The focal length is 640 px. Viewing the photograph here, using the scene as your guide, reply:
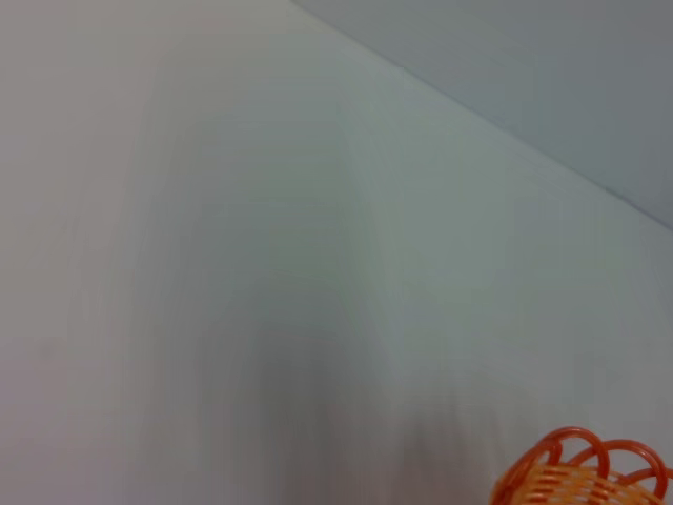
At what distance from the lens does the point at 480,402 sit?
0.32m

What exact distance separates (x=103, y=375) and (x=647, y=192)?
49.9 centimetres

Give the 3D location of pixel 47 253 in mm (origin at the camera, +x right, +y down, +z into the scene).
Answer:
(-90, -1, 207)

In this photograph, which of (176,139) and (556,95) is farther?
(556,95)

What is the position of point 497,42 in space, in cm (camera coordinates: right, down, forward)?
(10.3, -13.0, 39.5)

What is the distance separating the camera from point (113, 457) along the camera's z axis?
0.19 m

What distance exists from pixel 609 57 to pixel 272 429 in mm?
325

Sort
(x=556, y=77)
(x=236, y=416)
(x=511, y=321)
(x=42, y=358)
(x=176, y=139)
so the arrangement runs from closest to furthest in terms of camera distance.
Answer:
(x=42, y=358), (x=236, y=416), (x=176, y=139), (x=511, y=321), (x=556, y=77)

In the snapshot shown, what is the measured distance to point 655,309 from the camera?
515 mm

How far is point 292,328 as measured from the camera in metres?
0.26

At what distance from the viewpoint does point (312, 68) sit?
13.67 inches

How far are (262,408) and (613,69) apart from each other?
33.0 centimetres

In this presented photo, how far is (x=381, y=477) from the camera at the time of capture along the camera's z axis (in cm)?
25.8

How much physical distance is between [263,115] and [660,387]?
349 millimetres

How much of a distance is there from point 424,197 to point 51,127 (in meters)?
0.21

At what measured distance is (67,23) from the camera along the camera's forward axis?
25.1 centimetres

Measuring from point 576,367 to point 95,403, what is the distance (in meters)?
0.30

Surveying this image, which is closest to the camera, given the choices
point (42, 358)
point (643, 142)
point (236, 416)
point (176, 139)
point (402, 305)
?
point (42, 358)

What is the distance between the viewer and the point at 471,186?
40.6cm

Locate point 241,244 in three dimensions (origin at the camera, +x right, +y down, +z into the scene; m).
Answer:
(-0.036, -0.004, 0.261)

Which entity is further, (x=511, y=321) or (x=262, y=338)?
(x=511, y=321)

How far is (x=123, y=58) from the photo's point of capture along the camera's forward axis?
26.3 centimetres

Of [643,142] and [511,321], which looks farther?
[643,142]
